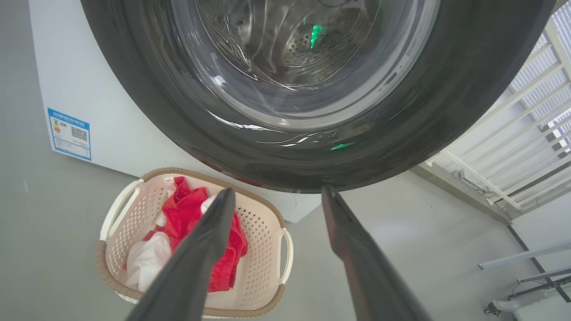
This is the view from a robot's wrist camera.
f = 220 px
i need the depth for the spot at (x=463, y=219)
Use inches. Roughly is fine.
65 inches
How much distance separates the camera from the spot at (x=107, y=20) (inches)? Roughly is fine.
9 inches
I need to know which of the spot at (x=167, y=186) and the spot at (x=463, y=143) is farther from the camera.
the spot at (x=463, y=143)
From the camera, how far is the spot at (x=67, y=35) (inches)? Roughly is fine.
11 inches
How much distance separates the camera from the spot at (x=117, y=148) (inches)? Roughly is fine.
17 inches
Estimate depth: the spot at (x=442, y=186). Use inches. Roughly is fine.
67 inches
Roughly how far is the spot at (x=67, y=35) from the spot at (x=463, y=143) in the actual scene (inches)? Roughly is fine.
80 inches
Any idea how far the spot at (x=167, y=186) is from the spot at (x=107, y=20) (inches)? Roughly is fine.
11 inches
